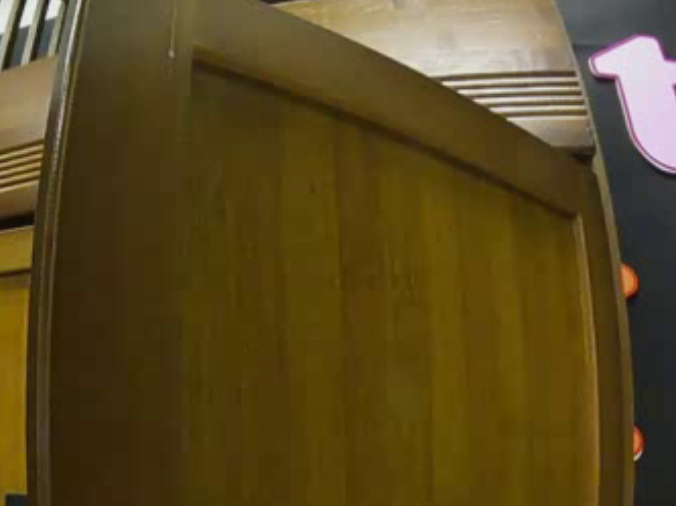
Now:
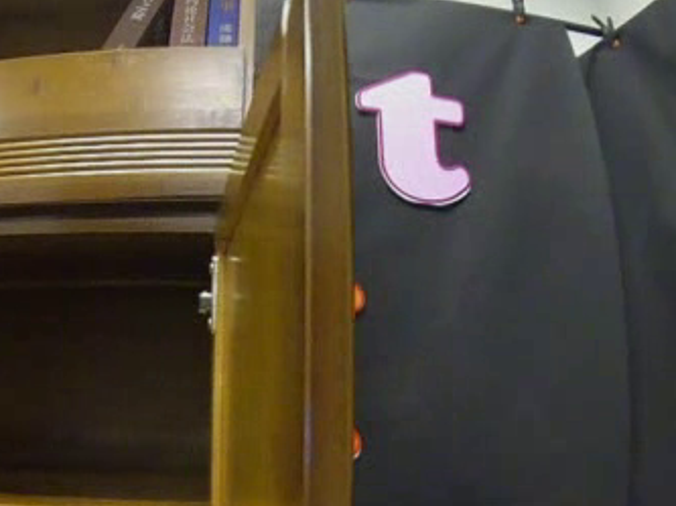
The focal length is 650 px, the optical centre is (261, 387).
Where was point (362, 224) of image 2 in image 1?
[621, 198]
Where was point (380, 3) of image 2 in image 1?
out of view
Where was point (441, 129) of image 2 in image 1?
out of view
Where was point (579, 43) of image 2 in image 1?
out of view
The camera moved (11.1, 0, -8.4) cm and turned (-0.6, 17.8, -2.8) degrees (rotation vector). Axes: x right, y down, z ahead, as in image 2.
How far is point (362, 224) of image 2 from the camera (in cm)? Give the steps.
In image 1: (621, 198)
Lens distortion: too large to triangulate
Depth ≈ 98.2 cm
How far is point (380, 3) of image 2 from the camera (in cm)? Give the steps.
In image 1: out of view, so can't triangulate
Depth ≈ 103.3 cm
